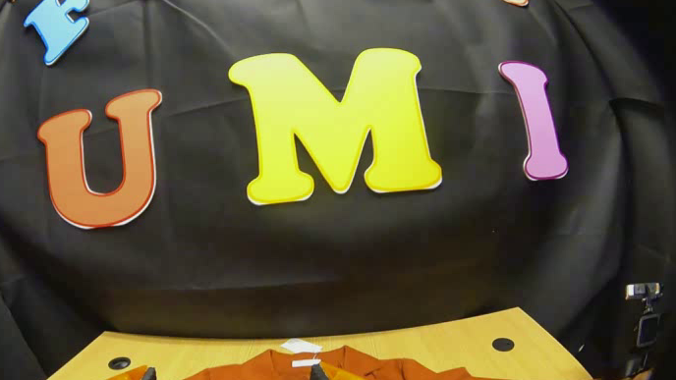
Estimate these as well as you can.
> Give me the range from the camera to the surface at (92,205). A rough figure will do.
roughly 482 mm
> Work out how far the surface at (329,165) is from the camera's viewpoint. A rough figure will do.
roughly 539 mm
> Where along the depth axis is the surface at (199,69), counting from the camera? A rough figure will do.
roughly 526 mm
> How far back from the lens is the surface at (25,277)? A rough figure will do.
roughly 456 mm
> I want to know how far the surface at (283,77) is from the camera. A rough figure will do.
roughly 533 mm
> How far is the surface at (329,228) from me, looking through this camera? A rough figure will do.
roughly 544 mm
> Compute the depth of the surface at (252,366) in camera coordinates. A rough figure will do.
roughly 485 mm
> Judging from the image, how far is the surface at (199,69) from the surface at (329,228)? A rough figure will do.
roughly 418 mm
